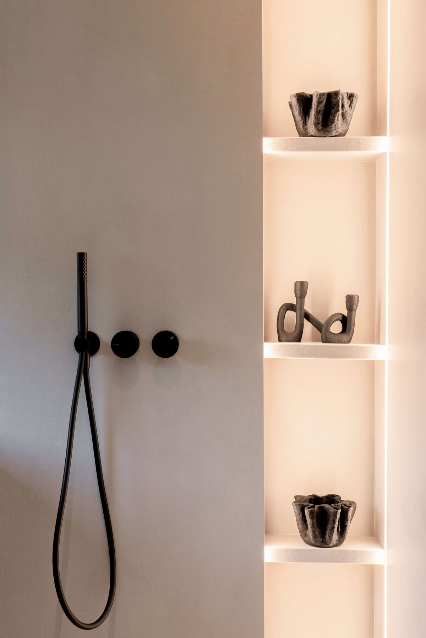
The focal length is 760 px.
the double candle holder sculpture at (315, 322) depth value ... 1.85 m
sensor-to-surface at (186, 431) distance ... 1.77 m
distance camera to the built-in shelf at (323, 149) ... 1.81 m
